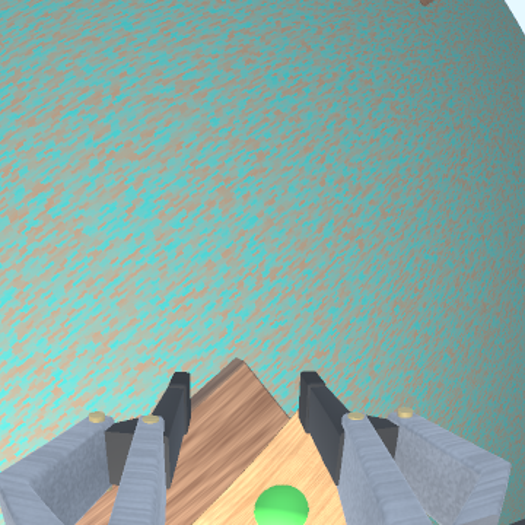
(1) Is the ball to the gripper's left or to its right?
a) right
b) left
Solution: a)
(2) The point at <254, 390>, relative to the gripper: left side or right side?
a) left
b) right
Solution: b)
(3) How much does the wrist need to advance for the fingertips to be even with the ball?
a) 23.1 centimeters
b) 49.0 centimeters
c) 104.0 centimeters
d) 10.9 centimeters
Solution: a)
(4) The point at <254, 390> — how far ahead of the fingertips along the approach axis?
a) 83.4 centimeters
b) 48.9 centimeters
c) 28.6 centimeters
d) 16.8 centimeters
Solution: c)
